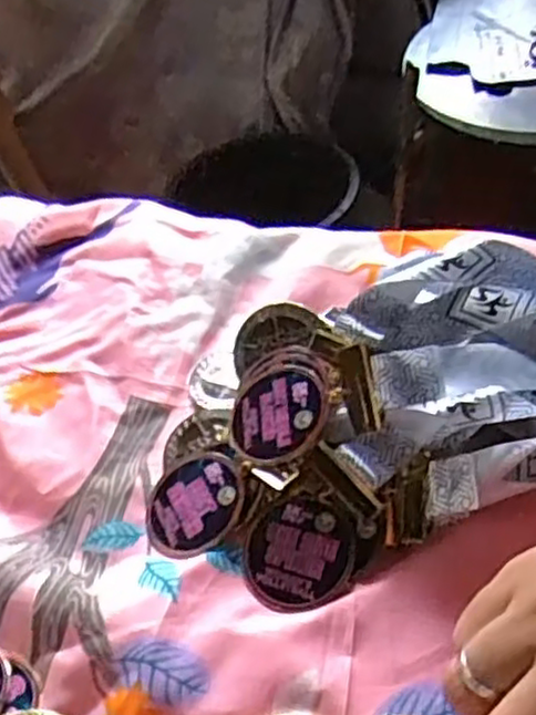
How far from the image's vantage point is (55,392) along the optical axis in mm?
436

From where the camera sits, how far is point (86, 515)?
37.8cm

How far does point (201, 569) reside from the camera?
347mm

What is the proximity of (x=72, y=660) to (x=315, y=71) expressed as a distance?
1319 mm

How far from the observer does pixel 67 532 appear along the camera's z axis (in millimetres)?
376

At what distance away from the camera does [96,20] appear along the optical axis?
1.492 meters

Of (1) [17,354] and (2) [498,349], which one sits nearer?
(2) [498,349]

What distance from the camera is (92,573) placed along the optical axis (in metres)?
0.355

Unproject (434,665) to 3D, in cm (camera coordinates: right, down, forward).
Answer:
(6.7, 12.3, 30.6)

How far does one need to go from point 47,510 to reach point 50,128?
138.0 centimetres

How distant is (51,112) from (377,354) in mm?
1409

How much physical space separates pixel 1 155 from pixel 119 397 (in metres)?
1.071

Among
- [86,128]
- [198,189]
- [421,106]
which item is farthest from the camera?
[86,128]

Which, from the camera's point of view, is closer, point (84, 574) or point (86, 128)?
point (84, 574)

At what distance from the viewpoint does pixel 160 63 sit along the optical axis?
5.055ft

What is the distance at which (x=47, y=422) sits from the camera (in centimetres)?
42.2

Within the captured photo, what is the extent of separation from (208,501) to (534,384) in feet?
0.519

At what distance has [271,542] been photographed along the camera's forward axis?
1.150ft

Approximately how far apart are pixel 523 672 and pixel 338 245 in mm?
327

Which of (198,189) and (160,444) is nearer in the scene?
(160,444)

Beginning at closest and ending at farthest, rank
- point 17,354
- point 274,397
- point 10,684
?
point 10,684 < point 274,397 < point 17,354

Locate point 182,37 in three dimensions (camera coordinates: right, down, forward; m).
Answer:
(-0.156, -0.590, 1.503)

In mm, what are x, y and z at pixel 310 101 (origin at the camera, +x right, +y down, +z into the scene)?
(80, -472, 1484)
